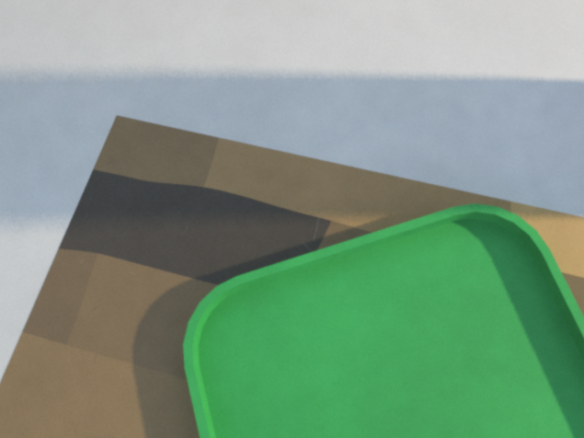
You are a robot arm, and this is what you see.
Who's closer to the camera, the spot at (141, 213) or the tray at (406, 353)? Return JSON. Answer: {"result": "tray at (406, 353)"}
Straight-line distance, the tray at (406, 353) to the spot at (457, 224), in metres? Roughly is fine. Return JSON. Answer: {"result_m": 0.06}
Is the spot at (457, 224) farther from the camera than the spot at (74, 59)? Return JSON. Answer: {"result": false}
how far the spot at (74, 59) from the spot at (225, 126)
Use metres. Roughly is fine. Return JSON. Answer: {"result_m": 0.10}
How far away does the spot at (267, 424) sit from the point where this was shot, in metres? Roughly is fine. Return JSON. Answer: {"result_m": 0.21}
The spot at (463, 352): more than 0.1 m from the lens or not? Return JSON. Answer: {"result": true}
